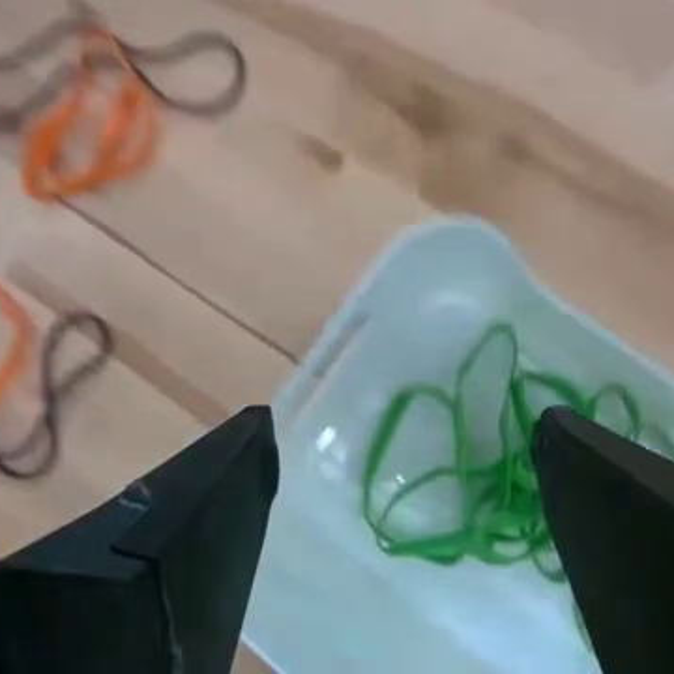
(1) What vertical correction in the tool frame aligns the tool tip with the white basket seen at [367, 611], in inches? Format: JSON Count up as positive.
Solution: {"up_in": -5.3}
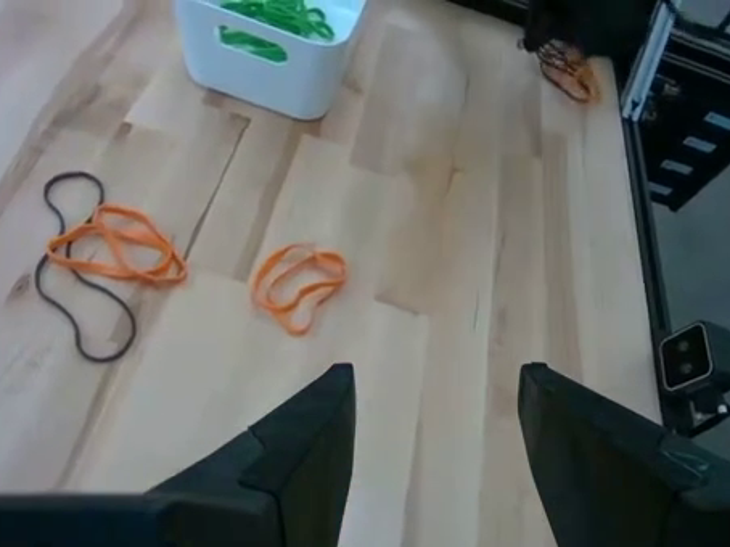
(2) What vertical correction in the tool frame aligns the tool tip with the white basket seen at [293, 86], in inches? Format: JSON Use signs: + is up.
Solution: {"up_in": 2.8}
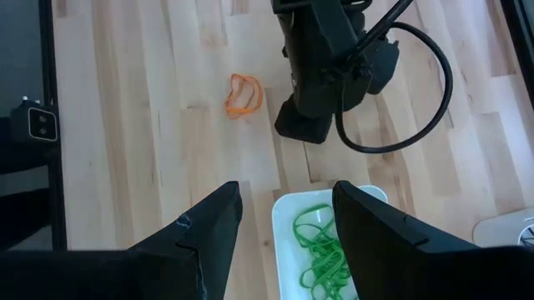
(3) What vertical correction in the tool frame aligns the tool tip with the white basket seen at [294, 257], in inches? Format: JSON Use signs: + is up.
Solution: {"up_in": -8.6}
